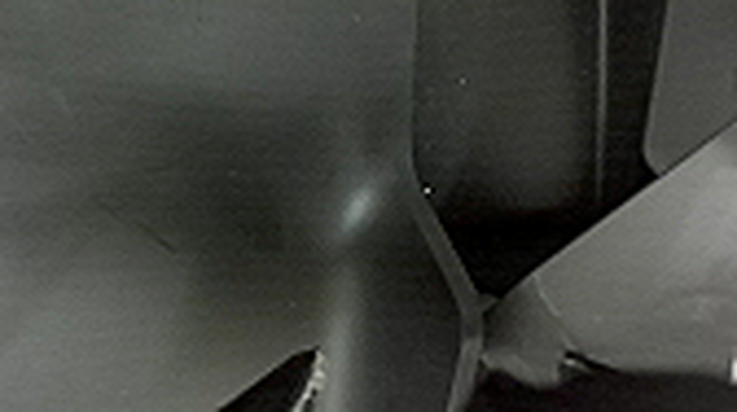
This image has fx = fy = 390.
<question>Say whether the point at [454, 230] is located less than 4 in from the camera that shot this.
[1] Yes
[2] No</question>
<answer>[2]</answer>
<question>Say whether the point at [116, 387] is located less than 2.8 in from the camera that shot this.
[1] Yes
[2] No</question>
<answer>[2]</answer>
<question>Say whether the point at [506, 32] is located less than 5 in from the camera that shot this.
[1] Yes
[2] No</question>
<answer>[2]</answer>
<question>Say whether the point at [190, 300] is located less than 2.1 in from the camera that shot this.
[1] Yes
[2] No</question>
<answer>[2]</answer>
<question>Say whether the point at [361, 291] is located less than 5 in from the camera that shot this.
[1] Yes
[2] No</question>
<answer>[2]</answer>
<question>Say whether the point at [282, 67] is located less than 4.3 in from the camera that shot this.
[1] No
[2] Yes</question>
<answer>[1]</answer>
